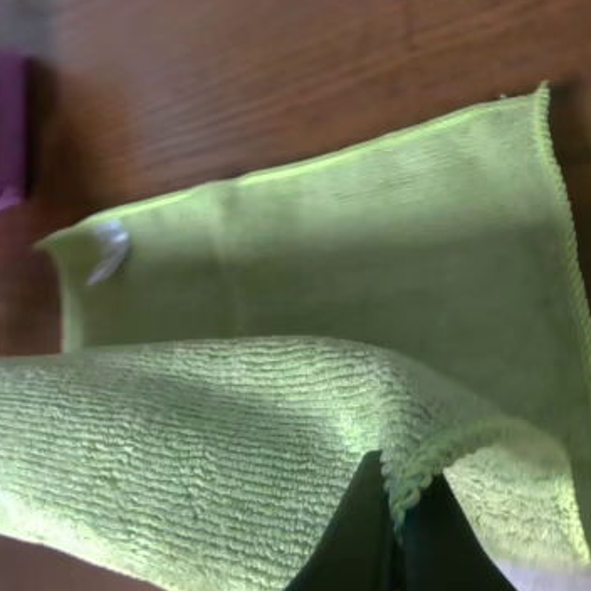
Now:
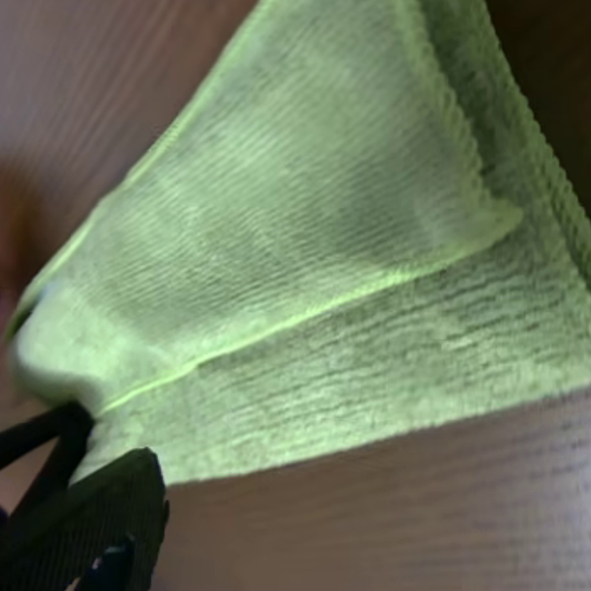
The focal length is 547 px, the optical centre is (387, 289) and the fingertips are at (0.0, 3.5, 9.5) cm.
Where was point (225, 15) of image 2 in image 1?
[397, 110]
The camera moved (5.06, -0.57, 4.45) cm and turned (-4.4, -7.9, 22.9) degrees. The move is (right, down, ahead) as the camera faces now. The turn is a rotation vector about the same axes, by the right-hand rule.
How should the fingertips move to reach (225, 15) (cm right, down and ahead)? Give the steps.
Same point in image 1: (397, 110)
Lens distortion: small
Corrected for the turn = (397, 110) rotated by (4.4, 7.9, -22.9) degrees = (391, 58)
Parallax in x = 391 - 225 = 166 px
Pixels from centre = 391 - 387 = 4 px
Depth = (focal length * move right - pixels from centre * move ahead) / parallax = (547 * 5.06 - 4 * 4.45) / 166 = (2767.82 - 17.8) / 166 = 2750.02 / 166 = 16.6 cm
Right of the camera = (x - centre x) * depth / focal length = (225 - 387) * 16.6 / 547 = -4.9 cm
Down from the camera = (y - centre y) * depth / focal length = (15 - 289) * 16.6 / 547 = -8.3 cm
From the fingertips = (right, down, depth) - fingertips = (-4.9, -8.3, 16.6) - (0.0, 3.5, 9.5) = (-4.9, -11.8, 7.1) cm
Would closing now pinch that exact spot? no
